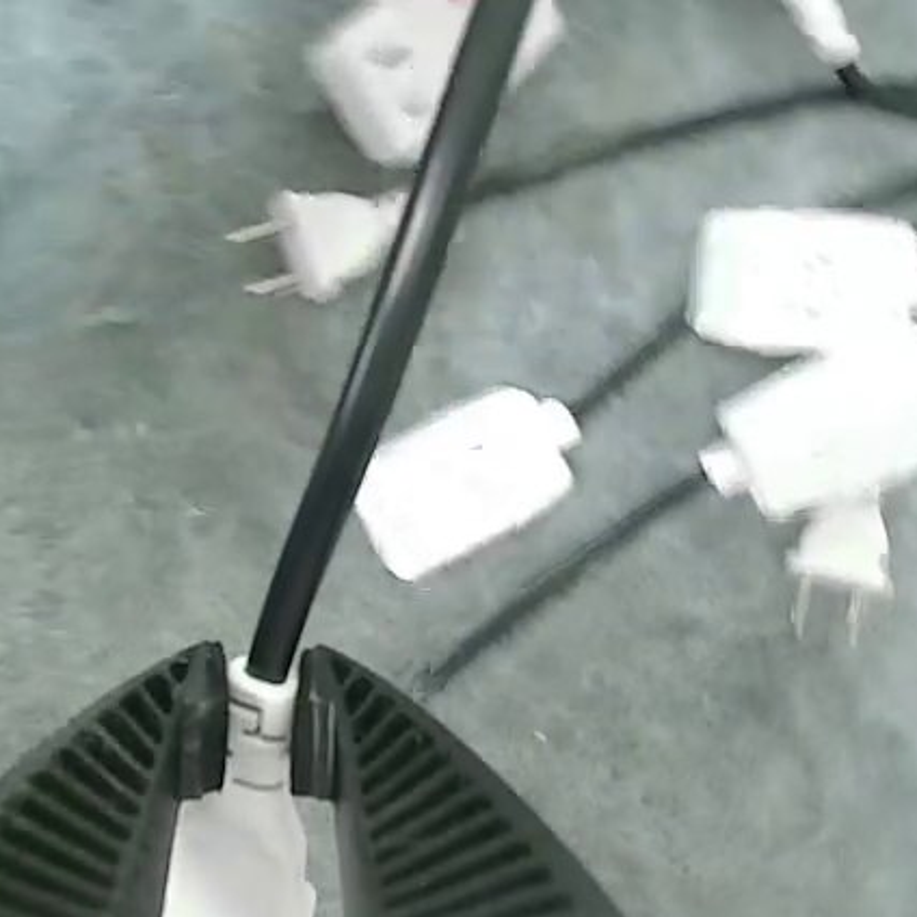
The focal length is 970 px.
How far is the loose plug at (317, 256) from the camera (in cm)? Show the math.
Physical size ≈ 2.4 cm
Edge pixels: (316, 192), (318, 301)
Size in the image = sqrt((318 - 316)^2 + (301 - 192)^2) = 109 px
Depth = focal length * physical size / size in the image = 970 * 2.4 / 109 = 21.4 cm
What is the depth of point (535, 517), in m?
0.256
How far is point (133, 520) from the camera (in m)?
0.246
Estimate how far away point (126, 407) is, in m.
0.242
